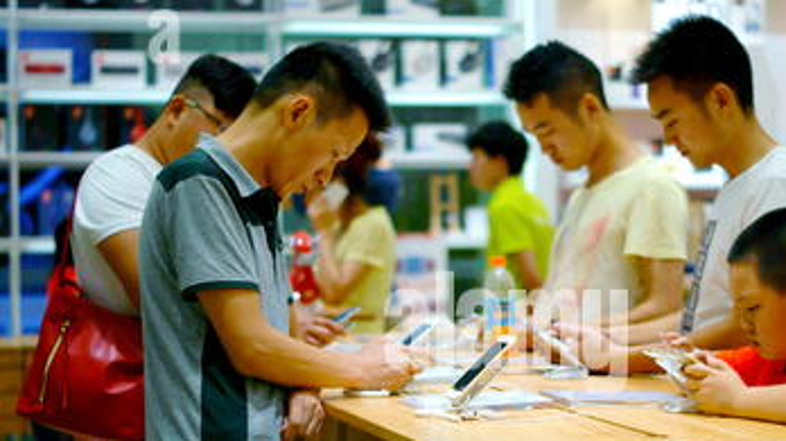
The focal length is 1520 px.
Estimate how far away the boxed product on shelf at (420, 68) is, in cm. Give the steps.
Opposite edges: (420, 40), (420, 89)
Real span parallel to the image plane ~ 25.0 cm
Span in pixels = 89 - 40 = 49 px
Distance = focal length * real span / span in pixels = 1520 * 25.0 / 49 = 775.5 cm
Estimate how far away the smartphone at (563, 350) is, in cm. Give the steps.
Opposite edges: (538, 328), (581, 368)
Real span parallel to the image plane ~ 12.8 cm
Span in pixels = sqrt((581 - 538)**2 + (368 - 328)**2) = 59 px
Distance = focal length * real span / span in pixels = 1520 * 12.8 / 59 = 329.8 cm
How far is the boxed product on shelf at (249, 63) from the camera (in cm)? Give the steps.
Opposite edges: (224, 53), (260, 79)
Real span parallel to the image plane ~ 21.1 cm
Span in pixels = sqrt((260 - 224)**2 + (79 - 53)**2) = 44 px
Distance = focal length * real span / span in pixels = 1520 * 21.1 / 44 = 728.9 cm
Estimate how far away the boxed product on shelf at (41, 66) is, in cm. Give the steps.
Opposite edges: (17, 69), (72, 68)
Real span parallel to the image plane ~ 26.2 cm
Span in pixels = sqrt((72 - 17)**2 + (69 - 68)**2) = 55 px
Distance = focal length * real span / span in pixels = 1520 * 26.2 / 55 = 724.1 cm
